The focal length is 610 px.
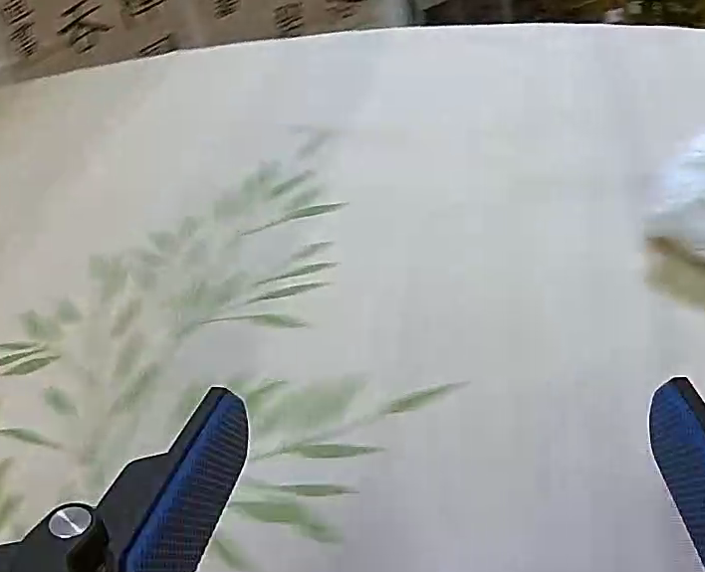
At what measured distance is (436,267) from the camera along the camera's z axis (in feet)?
0.683

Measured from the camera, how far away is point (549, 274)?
0.642ft

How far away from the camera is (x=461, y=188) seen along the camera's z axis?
0.234 meters

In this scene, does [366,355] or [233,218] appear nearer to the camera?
[366,355]

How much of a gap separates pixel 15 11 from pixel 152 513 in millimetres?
848

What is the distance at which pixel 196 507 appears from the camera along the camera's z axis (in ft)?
0.293

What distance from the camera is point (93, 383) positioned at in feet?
0.656

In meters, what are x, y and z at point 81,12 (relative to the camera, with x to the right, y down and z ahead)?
(-0.395, -0.368, 0.737)

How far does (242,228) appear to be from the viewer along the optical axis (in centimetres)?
24.2

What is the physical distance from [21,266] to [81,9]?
25.62 inches

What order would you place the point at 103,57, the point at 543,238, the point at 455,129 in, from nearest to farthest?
the point at 543,238, the point at 455,129, the point at 103,57

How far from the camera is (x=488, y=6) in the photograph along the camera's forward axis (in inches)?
53.15

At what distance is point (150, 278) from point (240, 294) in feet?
0.140

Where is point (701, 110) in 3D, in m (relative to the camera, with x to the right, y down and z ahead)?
(0.161, -0.081, 0.242)

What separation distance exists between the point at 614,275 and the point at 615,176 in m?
0.055

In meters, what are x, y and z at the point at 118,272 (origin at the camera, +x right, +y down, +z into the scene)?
(-0.096, -0.004, 0.239)

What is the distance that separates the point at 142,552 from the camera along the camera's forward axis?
71 millimetres

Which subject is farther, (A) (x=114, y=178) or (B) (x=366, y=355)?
(A) (x=114, y=178)

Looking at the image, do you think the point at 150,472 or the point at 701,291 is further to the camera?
the point at 701,291

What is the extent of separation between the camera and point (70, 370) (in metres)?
0.206

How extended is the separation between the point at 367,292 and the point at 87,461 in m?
0.110

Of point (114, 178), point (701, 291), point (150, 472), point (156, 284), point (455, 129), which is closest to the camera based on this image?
point (150, 472)

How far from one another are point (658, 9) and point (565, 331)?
4.015 feet
